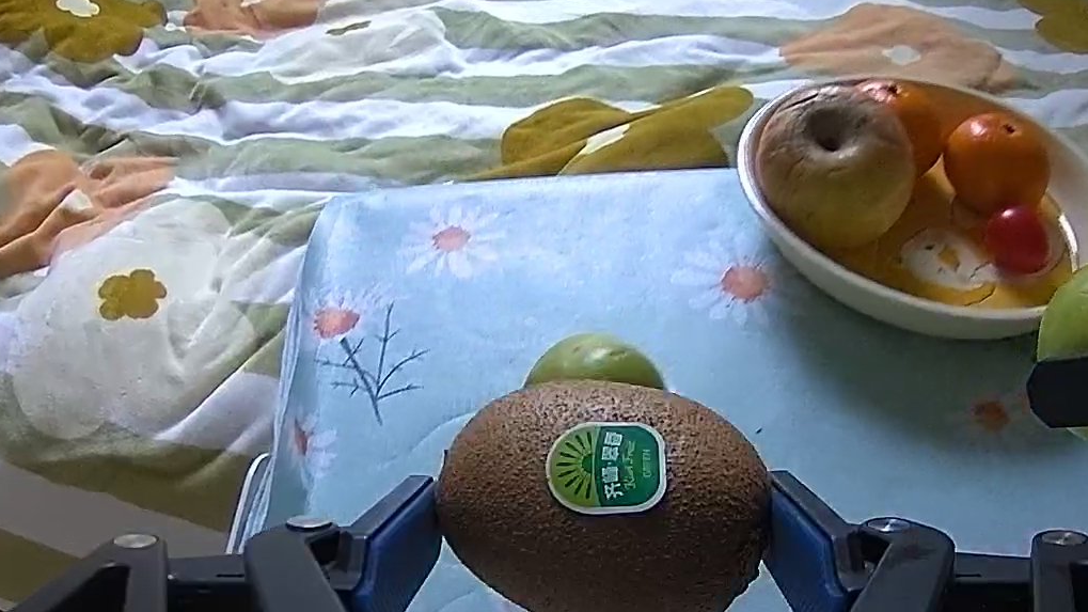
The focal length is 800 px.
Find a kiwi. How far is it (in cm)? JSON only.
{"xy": [614, 575], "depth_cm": 12.4}
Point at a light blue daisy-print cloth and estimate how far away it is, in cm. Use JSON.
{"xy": [430, 295], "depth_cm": 36.8}
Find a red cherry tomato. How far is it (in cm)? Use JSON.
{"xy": [1018, 241], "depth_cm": 33.8}
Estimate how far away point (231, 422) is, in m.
0.578
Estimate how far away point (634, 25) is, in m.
0.962
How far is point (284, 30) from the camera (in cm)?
106.8
